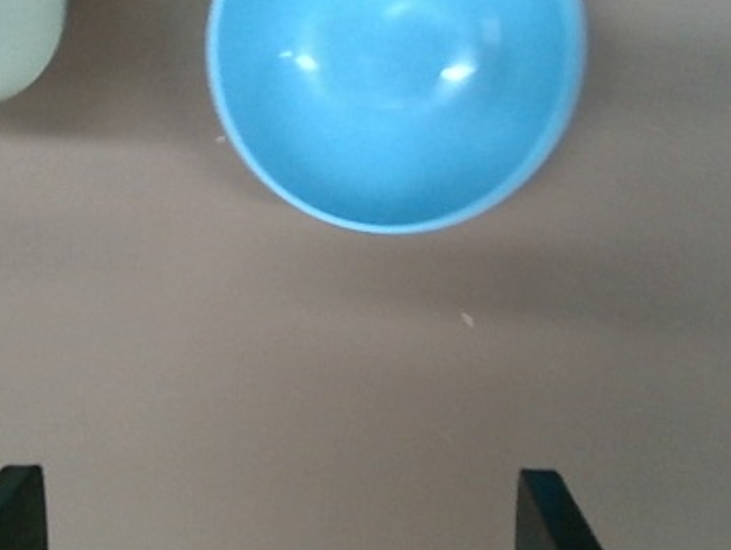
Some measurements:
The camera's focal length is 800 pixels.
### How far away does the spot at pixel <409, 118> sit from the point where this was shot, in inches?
12.9 in

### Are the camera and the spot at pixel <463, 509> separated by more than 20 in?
no

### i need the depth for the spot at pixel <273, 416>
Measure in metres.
0.393 m

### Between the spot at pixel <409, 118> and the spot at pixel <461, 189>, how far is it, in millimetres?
38 mm

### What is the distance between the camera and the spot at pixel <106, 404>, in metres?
0.391 m

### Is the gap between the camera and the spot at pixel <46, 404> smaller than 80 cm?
yes

